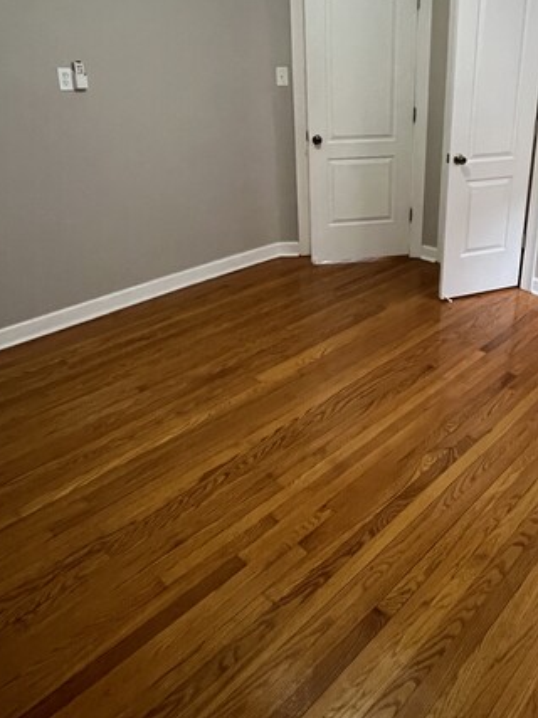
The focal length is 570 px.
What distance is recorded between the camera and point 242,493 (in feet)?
7.19

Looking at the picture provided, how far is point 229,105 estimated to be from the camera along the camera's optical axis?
3570 millimetres

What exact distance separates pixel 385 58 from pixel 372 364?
214cm

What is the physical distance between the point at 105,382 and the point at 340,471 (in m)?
1.30

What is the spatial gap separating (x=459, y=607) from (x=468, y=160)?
2347mm

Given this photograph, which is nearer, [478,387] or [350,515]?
[350,515]

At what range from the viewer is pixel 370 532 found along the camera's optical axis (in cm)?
197

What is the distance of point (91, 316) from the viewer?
3558 mm

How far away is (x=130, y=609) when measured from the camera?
1863mm

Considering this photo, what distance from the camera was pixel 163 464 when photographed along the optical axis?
93.6 inches

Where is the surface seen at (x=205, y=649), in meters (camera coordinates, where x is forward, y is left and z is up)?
(1.72, 0.14, -0.74)

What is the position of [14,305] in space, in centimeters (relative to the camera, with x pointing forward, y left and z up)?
(328, 131, 33)

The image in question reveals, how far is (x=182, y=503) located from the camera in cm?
219

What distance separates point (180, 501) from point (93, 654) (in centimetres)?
54

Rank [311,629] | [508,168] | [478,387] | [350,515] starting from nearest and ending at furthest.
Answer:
[311,629]
[350,515]
[478,387]
[508,168]

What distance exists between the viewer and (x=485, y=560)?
1832 millimetres

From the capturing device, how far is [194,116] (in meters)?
3.46

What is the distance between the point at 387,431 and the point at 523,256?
1.79 meters

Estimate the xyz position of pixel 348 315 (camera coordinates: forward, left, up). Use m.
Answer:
(3.34, -0.49, 0.28)

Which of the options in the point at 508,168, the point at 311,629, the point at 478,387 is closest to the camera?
the point at 311,629

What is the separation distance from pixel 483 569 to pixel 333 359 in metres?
1.34

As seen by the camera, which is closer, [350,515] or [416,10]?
[350,515]
